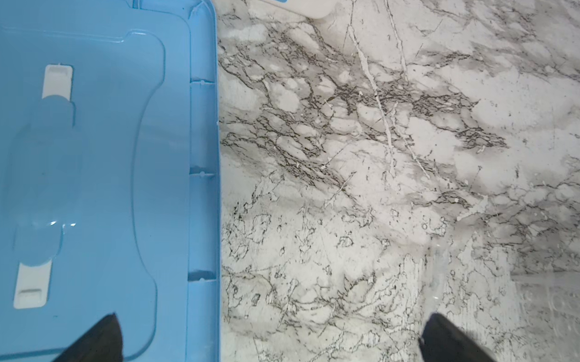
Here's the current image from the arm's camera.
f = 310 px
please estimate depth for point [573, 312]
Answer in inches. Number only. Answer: 13.2
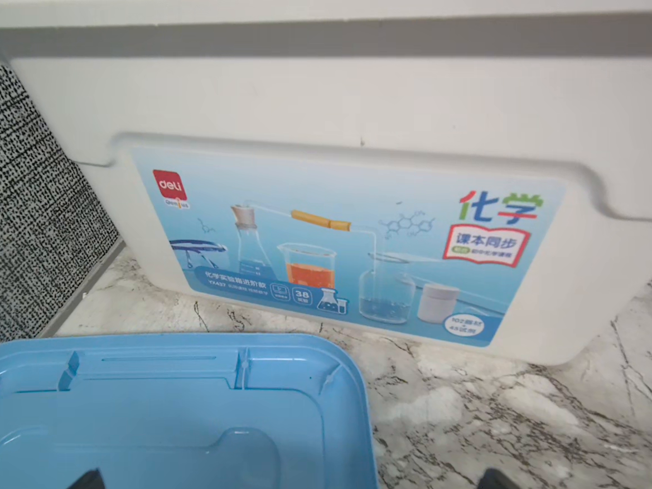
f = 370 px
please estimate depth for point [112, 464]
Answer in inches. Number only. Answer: 6.7
